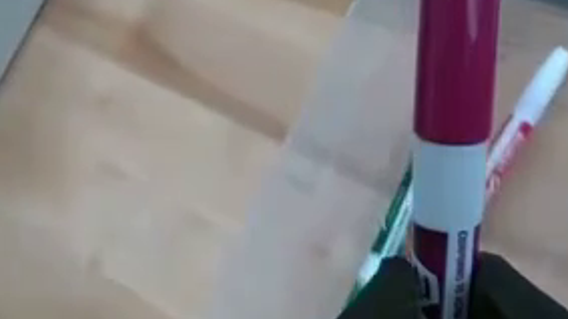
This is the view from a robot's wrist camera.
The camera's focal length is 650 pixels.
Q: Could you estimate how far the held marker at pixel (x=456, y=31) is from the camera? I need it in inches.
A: I'd estimate 3.2 in.
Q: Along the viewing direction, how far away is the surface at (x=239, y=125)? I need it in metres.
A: The camera is 0.293 m from the surface at (x=239, y=125).
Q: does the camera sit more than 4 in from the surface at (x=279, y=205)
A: Yep.
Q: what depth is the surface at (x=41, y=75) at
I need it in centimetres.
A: Roughly 36.1 cm from the viewpoint.
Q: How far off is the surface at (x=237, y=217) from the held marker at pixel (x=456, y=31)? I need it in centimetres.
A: Around 20.8 cm.
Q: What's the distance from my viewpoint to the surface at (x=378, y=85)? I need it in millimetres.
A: It's roughly 264 mm from the lens.
